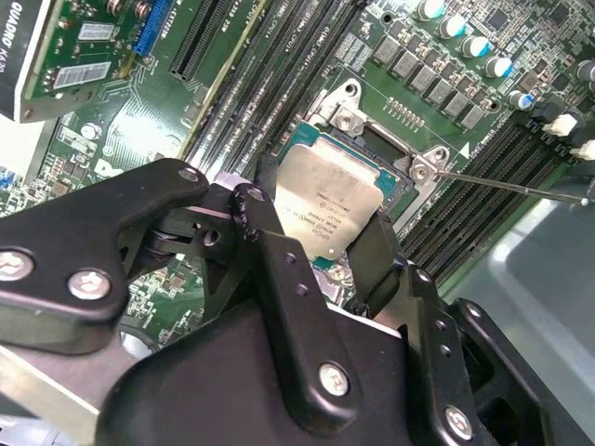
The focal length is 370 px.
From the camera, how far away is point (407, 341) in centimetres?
9.0

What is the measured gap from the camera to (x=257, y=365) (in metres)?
0.065

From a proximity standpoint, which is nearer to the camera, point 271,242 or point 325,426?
point 325,426

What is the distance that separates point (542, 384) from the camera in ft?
0.309

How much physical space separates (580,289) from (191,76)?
20.0 centimetres

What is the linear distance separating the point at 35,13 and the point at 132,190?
55mm

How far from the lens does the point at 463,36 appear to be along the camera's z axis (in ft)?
0.534

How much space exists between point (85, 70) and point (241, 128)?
0.070m

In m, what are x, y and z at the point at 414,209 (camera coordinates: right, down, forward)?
(0.064, -0.006, 0.199)

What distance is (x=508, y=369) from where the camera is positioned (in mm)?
95

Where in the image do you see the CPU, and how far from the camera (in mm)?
(335, 209), 146 mm

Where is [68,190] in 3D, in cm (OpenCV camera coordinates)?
(-11.7, -1.6, 18.7)

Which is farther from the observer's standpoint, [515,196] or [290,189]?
[515,196]

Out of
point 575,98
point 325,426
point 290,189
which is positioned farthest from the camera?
point 575,98

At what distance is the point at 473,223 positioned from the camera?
0.203 m

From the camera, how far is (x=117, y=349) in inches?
2.43

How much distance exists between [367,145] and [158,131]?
103 mm

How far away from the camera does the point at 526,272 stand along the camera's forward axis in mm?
191
